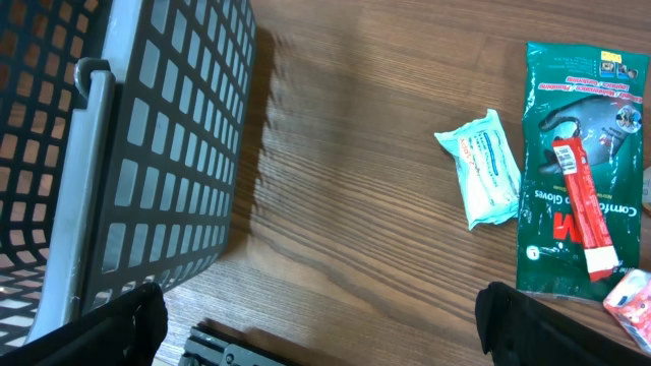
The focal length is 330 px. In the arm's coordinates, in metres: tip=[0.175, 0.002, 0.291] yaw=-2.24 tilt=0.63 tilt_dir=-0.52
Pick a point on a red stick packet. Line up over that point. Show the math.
Red stick packet: pixel (602, 259)
Where the gripper would land: (352, 254)
Offset right in the picture ≈ 0.264 m
Offset up in the picture ≈ -0.002 m
Picture right, in the arm's axes = (cos(yaw), sin(yaw)) = (cos(-2.24), sin(-2.24)) = (-0.620, -0.784)
Picture up, in the arm's axes = (-sin(yaw), cos(yaw)) = (0.784, -0.620)
Move = offset right × picture right + offset up × picture up = 0.264 × (-0.620, -0.784) + (-0.002) × (0.784, -0.620) = (-0.165, -0.206) m
New position = tip + move = (0.175, 0.002) + (-0.165, -0.206) = (0.010, -0.204) m
Distance to move = √((-0.165)² + (-0.206)²) = 0.264 m
Lined up before the move (within 0.02 m)? 0.264 ≥ 0.02, so no
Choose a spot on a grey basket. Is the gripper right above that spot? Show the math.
Grey basket: pixel (145, 199)
Where the gripper would land: (352, 254)
Offset right in the picture ≈ -0.124 m
Offset up in the picture ≈ 0.041 m
Picture right, in the arm's axes = (cos(yaw), sin(yaw)) = (cos(-2.24), sin(-2.24)) = (-0.620, -0.784)
Picture up, in the arm's axes = (-sin(yaw), cos(yaw)) = (0.784, -0.620)
Move = offset right × picture right + offset up × picture up = -0.124 × (-0.620, -0.784) + 0.041 × (0.784, -0.620) = (0.109, 0.072) m
New position = tip + move = (0.175, 0.002) + (0.109, 0.072) = (0.284, 0.074) m
Distance to move = √(0.109² + 0.072²) = 0.131 m
Lined up (within 0.02 m)? 0.131 ≥ 0.02, so no
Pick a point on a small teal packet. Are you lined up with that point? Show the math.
Small teal packet: pixel (475, 143)
Where the gripper would land: (352, 254)
Offset right in the picture ≈ 0.136 m
Offset up in the picture ≈ 0.122 m
Picture right, in the arm's axes = (cos(yaw), sin(yaw)) = (cos(-2.24), sin(-2.24)) = (-0.620, -0.784)
Picture up, in the arm's axes = (-sin(yaw), cos(yaw)) = (0.784, -0.620)
Move = offset right × picture right + offset up × picture up = 0.136 × (-0.620, -0.784) + 0.122 × (0.784, -0.620) = (0.011, -0.182) m
New position = tip + move = (0.175, 0.002) + (0.011, -0.182) = (0.186, -0.180) m
Distance to move = √(0.011² + (-0.182)²) = 0.182 m
Lined up (within 0.02 m)? 0.182 ≥ 0.02, so no
